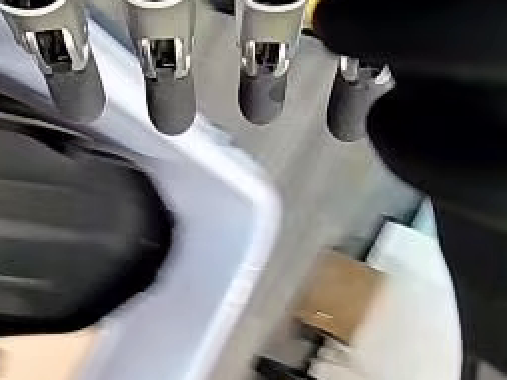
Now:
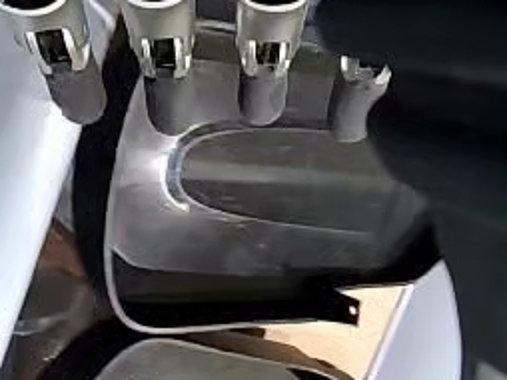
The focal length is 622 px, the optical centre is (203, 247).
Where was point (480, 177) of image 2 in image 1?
on the gripper
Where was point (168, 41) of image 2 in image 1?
on the gripper
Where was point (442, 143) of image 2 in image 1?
on the gripper
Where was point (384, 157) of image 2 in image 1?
on the gripper
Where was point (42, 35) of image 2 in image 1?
on the gripper
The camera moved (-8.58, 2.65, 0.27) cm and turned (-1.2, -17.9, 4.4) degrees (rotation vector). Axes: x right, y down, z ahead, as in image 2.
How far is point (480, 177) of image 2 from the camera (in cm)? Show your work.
Match in image 1: it moves with the camera, so can't triangulate
Estimated depth ≈ 5.8 cm
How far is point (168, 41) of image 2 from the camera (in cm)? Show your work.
Match in image 1: it moves with the camera, so can't triangulate
Estimated depth ≈ 14.8 cm
